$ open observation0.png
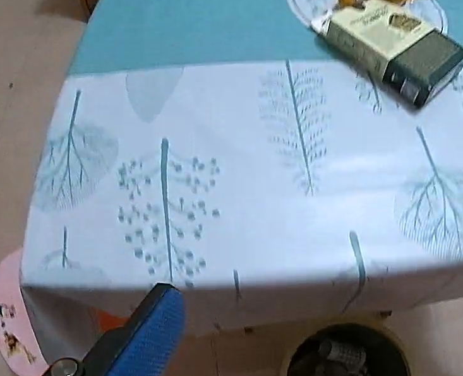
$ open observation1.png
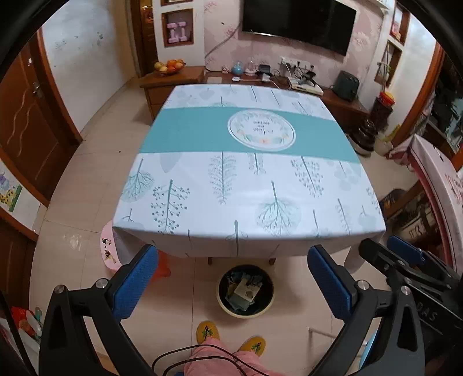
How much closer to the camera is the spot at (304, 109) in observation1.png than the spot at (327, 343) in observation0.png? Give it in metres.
0.135 m
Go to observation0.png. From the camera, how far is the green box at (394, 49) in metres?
0.332 m
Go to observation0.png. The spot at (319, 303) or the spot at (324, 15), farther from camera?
the spot at (324, 15)
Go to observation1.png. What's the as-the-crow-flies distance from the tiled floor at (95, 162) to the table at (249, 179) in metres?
1.603 m
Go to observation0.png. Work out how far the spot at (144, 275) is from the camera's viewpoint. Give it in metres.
0.273 m
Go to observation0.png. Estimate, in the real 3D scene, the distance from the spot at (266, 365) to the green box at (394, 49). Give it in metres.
0.748 m
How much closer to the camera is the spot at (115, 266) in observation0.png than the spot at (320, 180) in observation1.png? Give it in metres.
0.126 m
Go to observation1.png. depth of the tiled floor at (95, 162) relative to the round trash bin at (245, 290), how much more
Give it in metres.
0.596 m
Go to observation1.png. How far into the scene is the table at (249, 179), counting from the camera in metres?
0.394 m
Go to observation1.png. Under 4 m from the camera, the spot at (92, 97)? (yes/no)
yes
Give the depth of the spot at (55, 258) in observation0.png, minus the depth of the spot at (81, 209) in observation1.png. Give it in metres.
-0.751 m
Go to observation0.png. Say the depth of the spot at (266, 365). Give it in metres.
0.835 m
